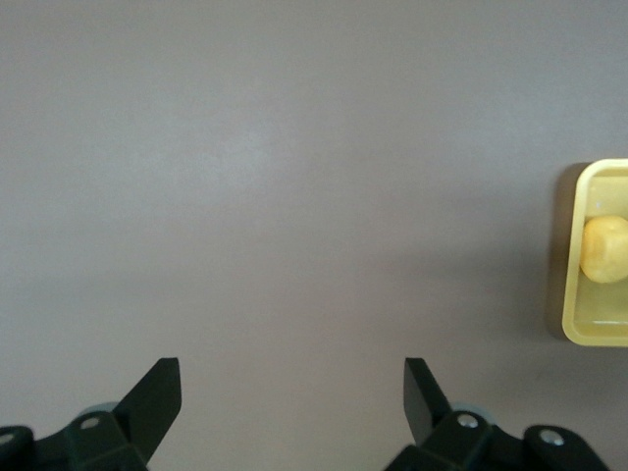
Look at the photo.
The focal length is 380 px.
depth to the potato at (604, 249) = 0.51 meters
the surface at (192, 174) depth = 0.58 meters
viewer distance to the surface at (431, 340) = 0.59 meters
depth reading for the surface at (173, 172) = 0.59 meters
sensor-to-surface at (222, 344) distance = 0.63 meters
